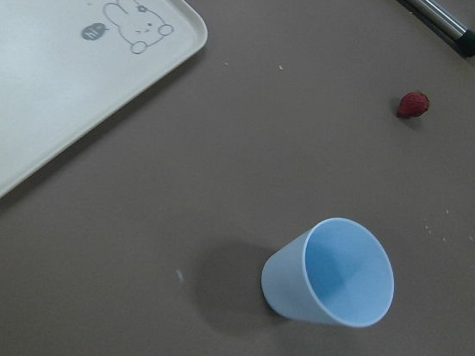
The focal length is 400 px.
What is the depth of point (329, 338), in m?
0.345
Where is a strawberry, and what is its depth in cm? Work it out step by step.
Location: (413, 105)
Edges: (412, 92), (412, 116)
Apparent size = 116 − 92 = 24 px
Physical size ≈ 2.9 cm
Depth = focal length × physical size / apparent size = 400 × 2.9 / 24 = 48.3 cm
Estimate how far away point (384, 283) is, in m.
0.299
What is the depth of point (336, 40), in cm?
51.6
